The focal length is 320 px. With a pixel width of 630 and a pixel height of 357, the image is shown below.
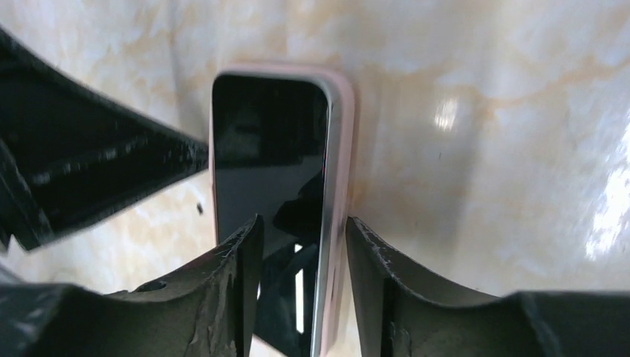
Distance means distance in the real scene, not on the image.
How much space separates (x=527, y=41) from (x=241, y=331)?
0.132 m

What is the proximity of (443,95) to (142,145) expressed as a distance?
13.2cm

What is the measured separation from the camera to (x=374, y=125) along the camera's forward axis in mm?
136

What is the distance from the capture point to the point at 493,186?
0.391 feet

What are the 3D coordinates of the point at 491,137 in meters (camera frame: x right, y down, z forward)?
(0.064, -0.016, 0.116)

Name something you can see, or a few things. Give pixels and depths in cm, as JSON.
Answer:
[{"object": "screen", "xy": [267, 149], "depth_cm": 14.5}]

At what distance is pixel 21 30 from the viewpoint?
10.33 inches

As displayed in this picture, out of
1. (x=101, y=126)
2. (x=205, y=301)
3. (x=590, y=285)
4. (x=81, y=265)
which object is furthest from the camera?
(x=81, y=265)

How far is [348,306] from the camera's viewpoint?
0.164 meters

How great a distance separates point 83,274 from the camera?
0.311m

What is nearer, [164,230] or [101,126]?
[101,126]

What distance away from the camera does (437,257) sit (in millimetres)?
136

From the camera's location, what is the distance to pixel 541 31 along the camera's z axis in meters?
0.102

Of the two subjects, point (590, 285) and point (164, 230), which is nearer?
point (590, 285)

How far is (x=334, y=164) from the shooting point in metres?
0.132

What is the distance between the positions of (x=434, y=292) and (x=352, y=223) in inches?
2.77

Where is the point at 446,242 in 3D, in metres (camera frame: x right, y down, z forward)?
(0.054, 0.026, 0.133)
